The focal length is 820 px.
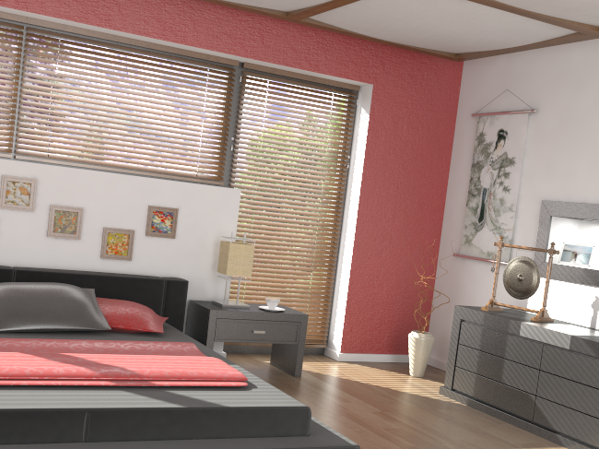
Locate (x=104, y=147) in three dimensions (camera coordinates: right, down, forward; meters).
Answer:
(-1.29, -0.51, 5.49)

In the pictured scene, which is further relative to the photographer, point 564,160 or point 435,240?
point 435,240

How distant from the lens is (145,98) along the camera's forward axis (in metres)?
5.64

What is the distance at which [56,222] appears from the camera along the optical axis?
16.7ft

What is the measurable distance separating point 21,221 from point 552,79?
3.60 meters

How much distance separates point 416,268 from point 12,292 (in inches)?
128

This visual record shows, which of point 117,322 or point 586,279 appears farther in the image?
point 586,279

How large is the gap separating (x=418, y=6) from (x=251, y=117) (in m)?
1.65

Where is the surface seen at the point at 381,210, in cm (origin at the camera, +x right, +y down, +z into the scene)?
(63, -10, 627)

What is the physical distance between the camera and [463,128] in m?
6.43

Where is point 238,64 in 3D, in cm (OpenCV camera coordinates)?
(-43, -112, 584)

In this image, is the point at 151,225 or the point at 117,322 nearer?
the point at 117,322

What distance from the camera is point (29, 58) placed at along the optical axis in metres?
5.23

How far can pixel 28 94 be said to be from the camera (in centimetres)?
530

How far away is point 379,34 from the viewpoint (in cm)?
559

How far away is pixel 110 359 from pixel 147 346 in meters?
0.48

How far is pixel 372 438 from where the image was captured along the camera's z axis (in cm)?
413

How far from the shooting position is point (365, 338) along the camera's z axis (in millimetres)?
6288

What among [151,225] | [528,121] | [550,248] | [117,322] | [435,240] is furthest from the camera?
[435,240]

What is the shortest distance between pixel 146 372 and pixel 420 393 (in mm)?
2451

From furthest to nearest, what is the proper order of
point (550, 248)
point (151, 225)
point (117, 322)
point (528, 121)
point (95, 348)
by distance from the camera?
point (528, 121), point (151, 225), point (550, 248), point (117, 322), point (95, 348)

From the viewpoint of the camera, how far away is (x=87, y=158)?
5.50m

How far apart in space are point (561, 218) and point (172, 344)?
284 centimetres
